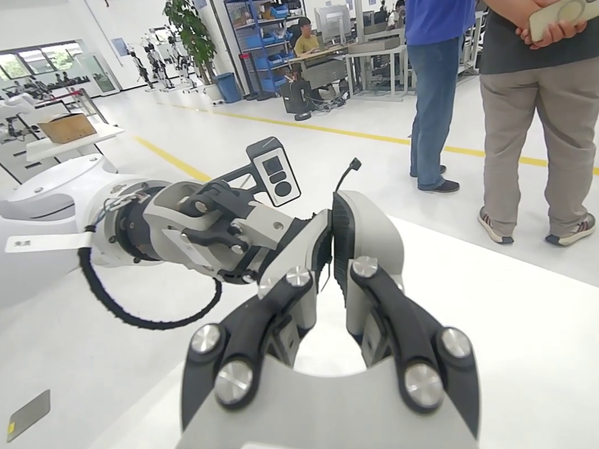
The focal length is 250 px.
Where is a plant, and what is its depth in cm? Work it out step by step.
Location: (179, 10)
Edges: (182, 42), (206, 28)
Size in the image = √((206 - 182)² + (42 - 28)²) = 28 px
Physical size ≈ 52.9 cm
Depth = focal length · physical size / size in the image = 250 · 52.9 / 28 = 472.3 cm
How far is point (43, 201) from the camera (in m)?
0.200
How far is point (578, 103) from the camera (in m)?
0.879
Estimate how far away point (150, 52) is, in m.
5.537
